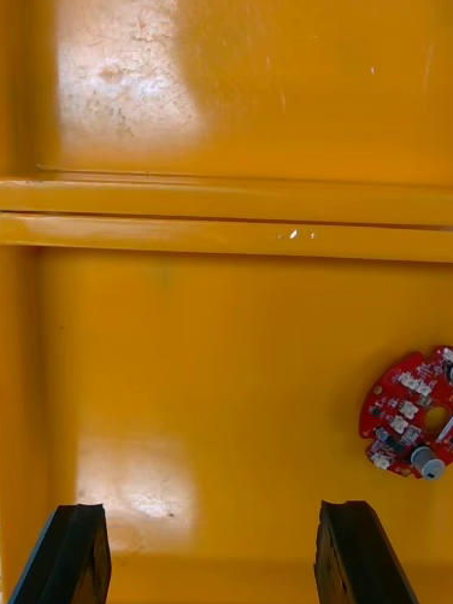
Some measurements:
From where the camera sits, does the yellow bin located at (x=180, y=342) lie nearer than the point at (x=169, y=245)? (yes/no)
no
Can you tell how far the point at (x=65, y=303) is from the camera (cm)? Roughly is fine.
roughly 30 cm
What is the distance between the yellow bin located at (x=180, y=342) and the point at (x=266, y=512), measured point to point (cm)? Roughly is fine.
roughly 14 cm
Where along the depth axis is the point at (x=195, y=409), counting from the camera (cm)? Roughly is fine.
roughly 31 cm
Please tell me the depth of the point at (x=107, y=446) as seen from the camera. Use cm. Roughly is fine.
roughly 32 cm
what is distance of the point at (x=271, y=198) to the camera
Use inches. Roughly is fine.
roughly 9 in
